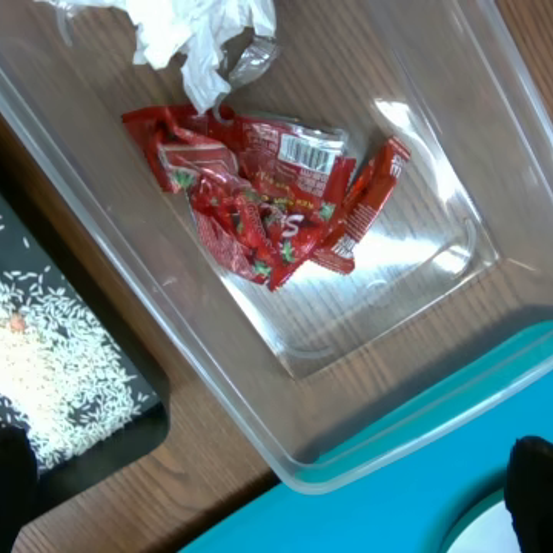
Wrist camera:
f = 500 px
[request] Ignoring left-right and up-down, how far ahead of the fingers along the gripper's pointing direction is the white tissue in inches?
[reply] 7.6
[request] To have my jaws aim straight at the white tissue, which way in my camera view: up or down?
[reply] up
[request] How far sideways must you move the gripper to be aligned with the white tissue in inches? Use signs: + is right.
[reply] -1.6
